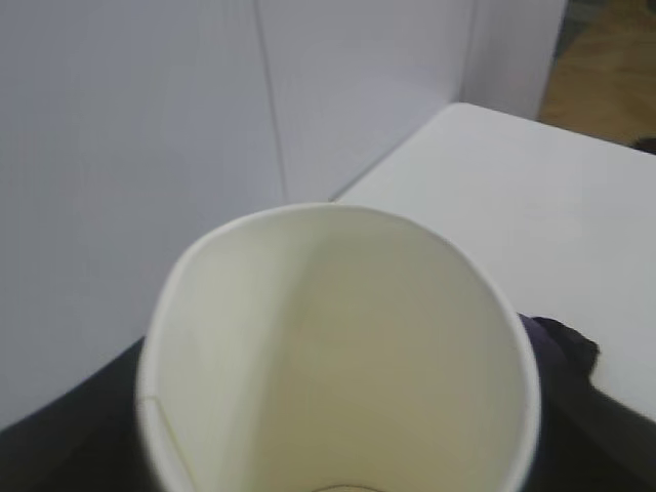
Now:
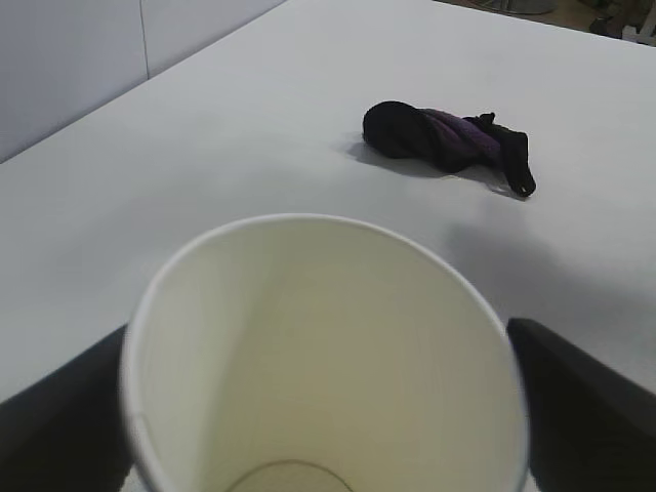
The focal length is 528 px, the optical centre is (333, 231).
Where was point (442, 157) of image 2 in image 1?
hidden
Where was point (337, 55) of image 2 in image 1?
[424, 208]
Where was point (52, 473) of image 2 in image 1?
on the gripper
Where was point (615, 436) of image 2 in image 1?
on the gripper
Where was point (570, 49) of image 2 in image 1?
out of view
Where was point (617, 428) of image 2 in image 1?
on the gripper
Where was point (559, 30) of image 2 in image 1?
out of view
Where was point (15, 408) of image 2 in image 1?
on the gripper
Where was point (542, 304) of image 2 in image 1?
out of view
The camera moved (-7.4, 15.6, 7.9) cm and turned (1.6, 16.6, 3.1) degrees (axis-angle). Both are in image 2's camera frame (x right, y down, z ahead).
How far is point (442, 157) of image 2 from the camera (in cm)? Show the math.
Same point in image 1: hidden, so can't triangulate
Depth by eye ≈ 36.4 cm
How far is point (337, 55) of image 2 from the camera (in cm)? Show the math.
Same point in image 1: (424, 208)
Lens distortion: small
With the camera's turn undone = (424, 208) rotated by (-1.6, -16.6, -3.1) degrees = (269, 222)
Parallax in y = 222 − 55 = 167 px
Pixels from centre = 222 − 231 = -9 px
Depth = (focal length × move down − pixels from centre × move ahead) ÷ parallax = (528 × 15.6 − (-9) × 7.9) ÷ 167 = (8236.8 − (-71.1)) ÷ 167 = 8307.9 ÷ 167 = 49.7 cm
